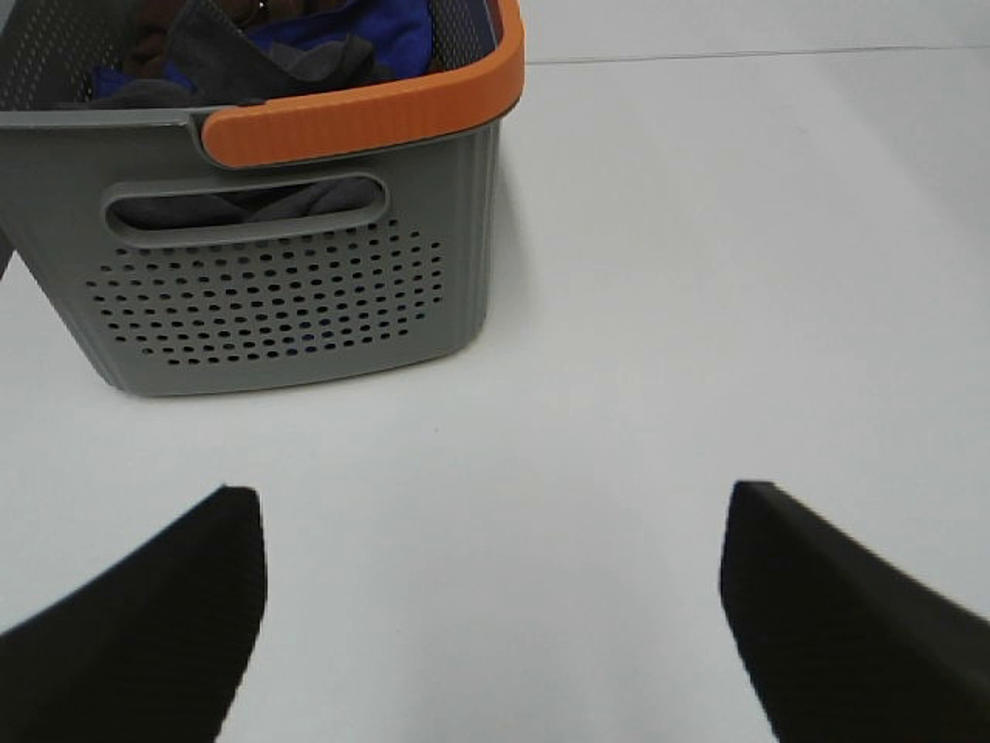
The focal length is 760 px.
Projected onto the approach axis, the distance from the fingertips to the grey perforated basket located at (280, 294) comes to 26.5 centimetres.
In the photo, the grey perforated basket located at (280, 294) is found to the left of the gripper.
